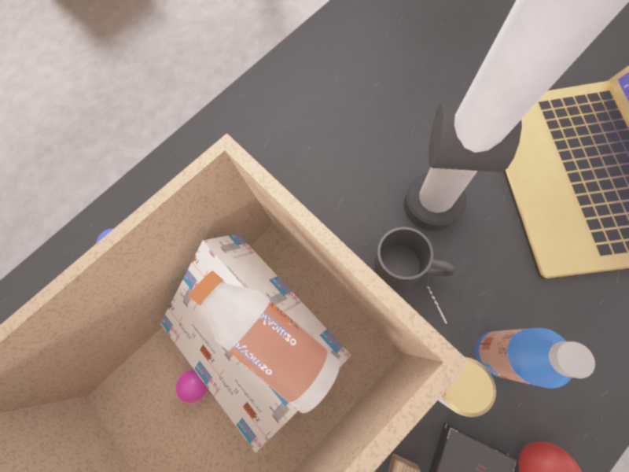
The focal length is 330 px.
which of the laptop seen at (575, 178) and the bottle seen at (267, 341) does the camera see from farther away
The laptop
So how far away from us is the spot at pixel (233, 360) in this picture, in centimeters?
About 38.8 cm
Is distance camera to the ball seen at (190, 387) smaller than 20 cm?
No
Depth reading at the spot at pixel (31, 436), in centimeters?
About 37.0 cm
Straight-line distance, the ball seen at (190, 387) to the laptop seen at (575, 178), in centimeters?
About 62.5 cm
